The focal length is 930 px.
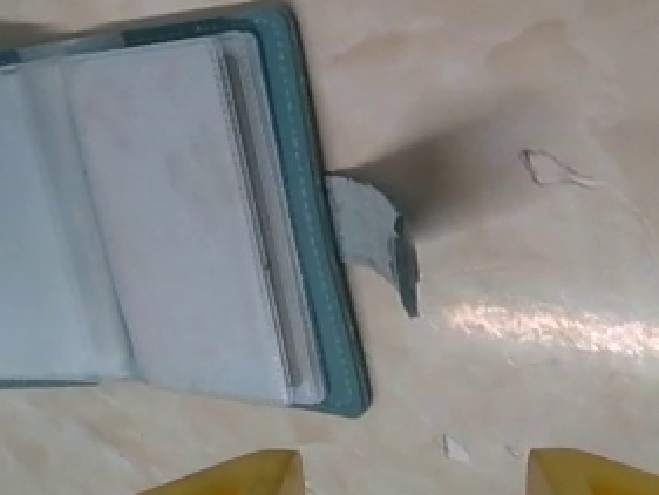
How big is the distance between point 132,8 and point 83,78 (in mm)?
23

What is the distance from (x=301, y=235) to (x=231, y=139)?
29 millimetres

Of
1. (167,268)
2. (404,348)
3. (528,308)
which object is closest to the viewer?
(528,308)

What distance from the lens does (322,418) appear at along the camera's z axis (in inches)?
9.96

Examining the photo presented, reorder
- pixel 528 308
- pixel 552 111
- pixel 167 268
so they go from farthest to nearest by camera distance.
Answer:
pixel 167 268
pixel 528 308
pixel 552 111

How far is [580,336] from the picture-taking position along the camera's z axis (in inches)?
7.72

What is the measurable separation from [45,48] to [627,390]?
6.99 inches

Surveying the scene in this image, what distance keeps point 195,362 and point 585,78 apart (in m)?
0.137

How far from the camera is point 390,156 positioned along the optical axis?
210 millimetres

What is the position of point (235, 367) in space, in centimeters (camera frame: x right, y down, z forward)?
(-2.4, 3.1, 25.1)

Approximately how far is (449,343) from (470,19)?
76 mm

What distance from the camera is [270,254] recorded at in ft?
0.755

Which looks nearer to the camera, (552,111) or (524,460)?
(552,111)

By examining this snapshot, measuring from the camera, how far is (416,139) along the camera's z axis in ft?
0.669

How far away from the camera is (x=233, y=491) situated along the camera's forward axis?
8.4 centimetres

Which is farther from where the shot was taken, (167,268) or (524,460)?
(167,268)

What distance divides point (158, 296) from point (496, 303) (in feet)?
0.328

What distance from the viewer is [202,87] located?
0.734ft

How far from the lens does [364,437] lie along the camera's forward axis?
0.807ft

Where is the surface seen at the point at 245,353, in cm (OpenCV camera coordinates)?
(-2.1, 2.7, 24.7)

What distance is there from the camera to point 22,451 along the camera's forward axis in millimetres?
357

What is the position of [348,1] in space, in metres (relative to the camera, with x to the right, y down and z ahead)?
(0.004, -0.055, 0.202)

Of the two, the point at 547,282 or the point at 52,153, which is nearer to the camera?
the point at 547,282
